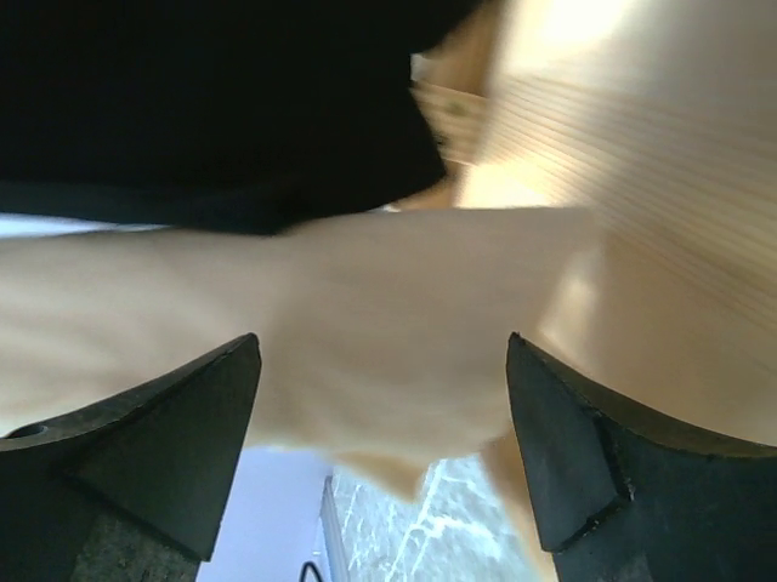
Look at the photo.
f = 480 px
Operator: Is the cloth at (366, 329) less than 1.7 cm away from the gripper tips or not? Answer yes or no.
Robot: No.
